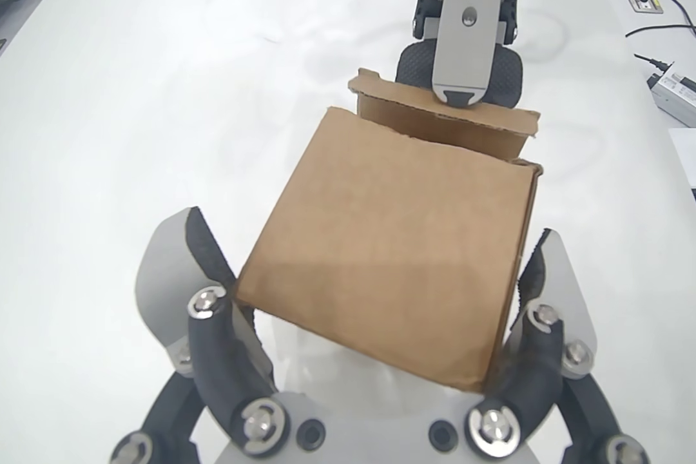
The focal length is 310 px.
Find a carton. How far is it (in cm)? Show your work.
Position in the image: (386, 252)
Endpoints: (271, 211), (514, 282)
Size in the image = sqrt((514 - 271)**2 + (282 - 211)**2) = 253 px
Real size ~ 8.4 cm
Depth = focal length * real size / size in the image = 310 * 8.4 / 253 = 10.3 cm
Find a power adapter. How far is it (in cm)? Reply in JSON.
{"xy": [690, 97], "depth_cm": 86.0}
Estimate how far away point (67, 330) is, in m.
0.167
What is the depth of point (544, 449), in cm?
14.0
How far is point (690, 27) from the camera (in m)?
1.062
